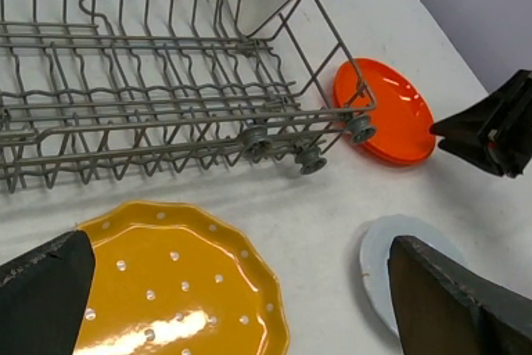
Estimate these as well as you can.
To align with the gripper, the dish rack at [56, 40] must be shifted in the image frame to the right.
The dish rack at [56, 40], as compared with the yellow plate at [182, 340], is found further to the left in the image.
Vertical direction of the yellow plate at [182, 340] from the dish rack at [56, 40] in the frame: down
